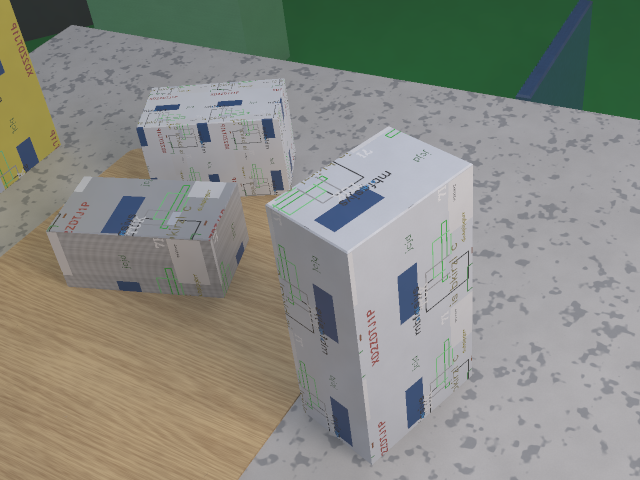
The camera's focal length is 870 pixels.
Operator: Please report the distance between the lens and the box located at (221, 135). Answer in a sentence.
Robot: The image puts the box located at (221, 135) at a depth of 699 millimetres.
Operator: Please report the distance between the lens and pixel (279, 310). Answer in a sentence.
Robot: The image puts pixel (279, 310) at a depth of 627 millimetres.
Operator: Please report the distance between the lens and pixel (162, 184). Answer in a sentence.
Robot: The image puts pixel (162, 184) at a depth of 665 millimetres.
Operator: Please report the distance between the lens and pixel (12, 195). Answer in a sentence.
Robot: The image puts pixel (12, 195) at a depth of 782 millimetres.
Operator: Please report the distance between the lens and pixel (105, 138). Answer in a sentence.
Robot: The image puts pixel (105, 138) at a depth of 840 millimetres.
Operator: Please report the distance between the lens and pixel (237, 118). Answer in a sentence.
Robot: The image puts pixel (237, 118) at a depth of 692 millimetres.
